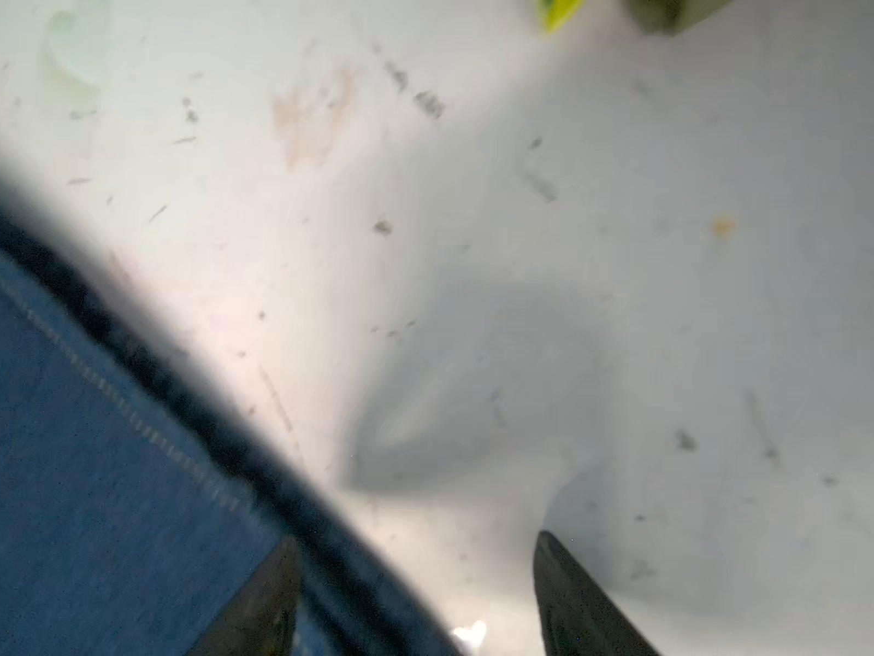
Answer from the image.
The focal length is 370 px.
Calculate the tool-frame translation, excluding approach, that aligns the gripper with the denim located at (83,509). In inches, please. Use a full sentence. It's 4.5 inches to the left and 0.8 inches down in the gripper's frame.
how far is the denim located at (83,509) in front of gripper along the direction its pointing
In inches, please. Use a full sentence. In the pointing direction, the distance still to close between the jaws and the denim located at (83,509) is 1.1 inches.
